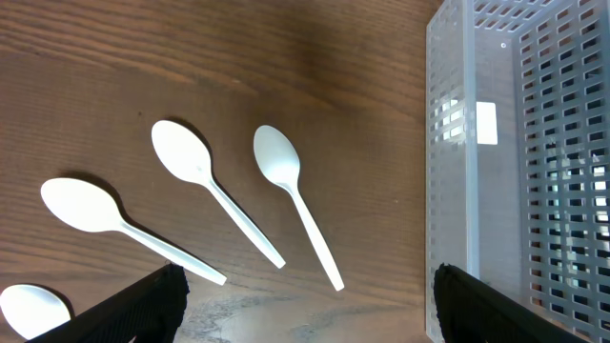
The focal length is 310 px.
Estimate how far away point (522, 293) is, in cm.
30.6
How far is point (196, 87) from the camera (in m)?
0.295
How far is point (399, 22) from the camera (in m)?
0.329
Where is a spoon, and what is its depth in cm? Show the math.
Location: (79, 203)
Edges: (43, 185), (225, 277)
Size in the image = sqrt((225 - 43)^2 + (277 - 185)^2) = 204 px
True size: about 17.3 cm
Depth = focal length * true size / size in the image = 310 * 17.3 / 204 = 26.3 cm
